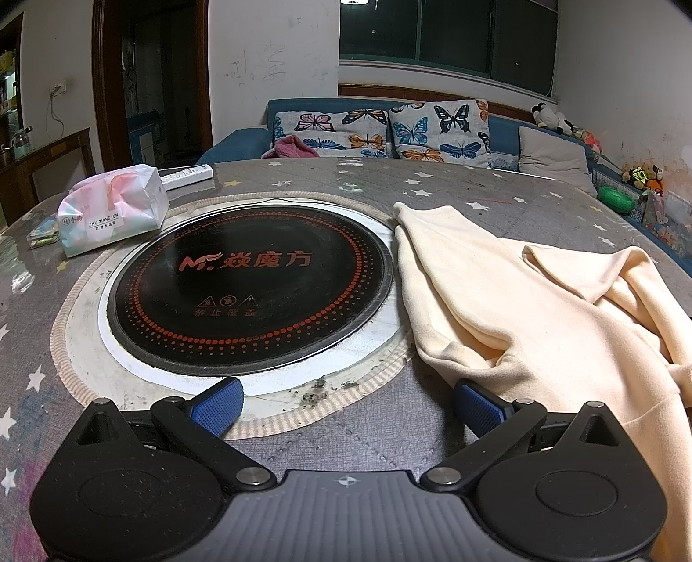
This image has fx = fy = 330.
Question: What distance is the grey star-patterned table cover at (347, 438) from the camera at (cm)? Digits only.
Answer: 13.1

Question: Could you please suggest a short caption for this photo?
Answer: Gripper above a living room table

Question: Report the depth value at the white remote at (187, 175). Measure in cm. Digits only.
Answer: 41.4

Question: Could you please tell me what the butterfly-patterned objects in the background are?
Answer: Cushions on a sofa

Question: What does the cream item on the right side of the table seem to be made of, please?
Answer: Soft fabric

